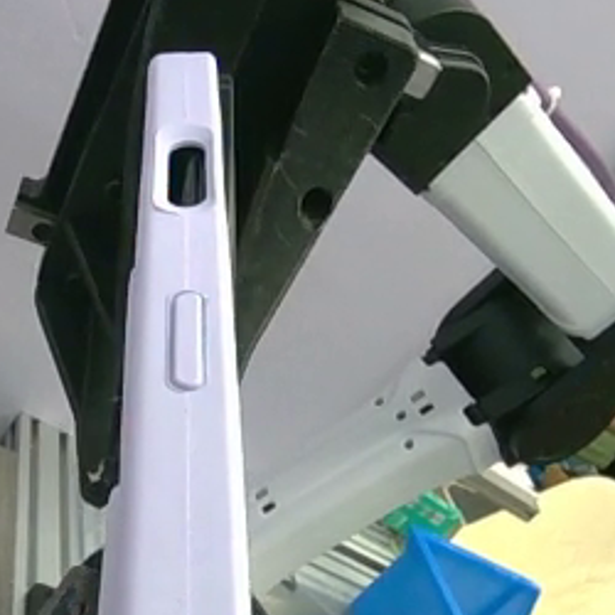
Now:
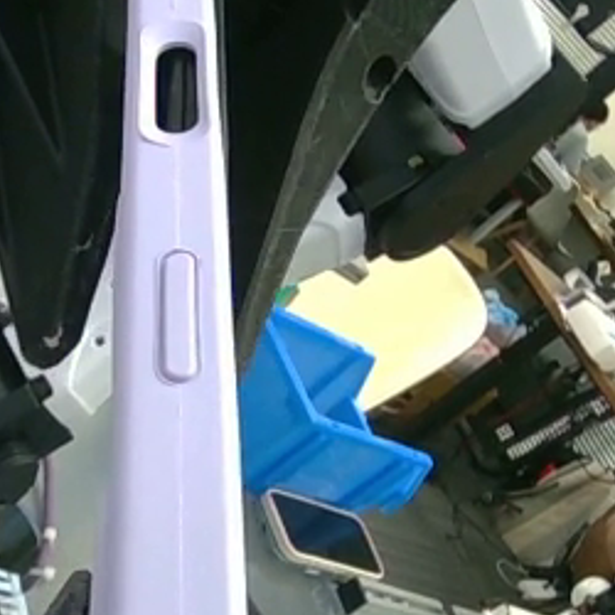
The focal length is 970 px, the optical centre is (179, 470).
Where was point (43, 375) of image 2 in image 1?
hidden
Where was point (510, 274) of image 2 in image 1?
out of view
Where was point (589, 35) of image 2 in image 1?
out of view
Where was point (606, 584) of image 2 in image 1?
out of view
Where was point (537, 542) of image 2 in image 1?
out of view
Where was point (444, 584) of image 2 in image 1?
out of view
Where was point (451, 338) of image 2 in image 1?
out of view
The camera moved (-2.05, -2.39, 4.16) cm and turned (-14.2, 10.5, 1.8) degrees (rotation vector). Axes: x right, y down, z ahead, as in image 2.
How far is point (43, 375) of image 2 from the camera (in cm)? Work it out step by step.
Same point in image 1: hidden, so can't triangulate
Estimated depth: about 50.4 cm
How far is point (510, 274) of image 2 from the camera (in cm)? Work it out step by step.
Same point in image 1: out of view, so can't triangulate
Estimated depth: about 366.3 cm
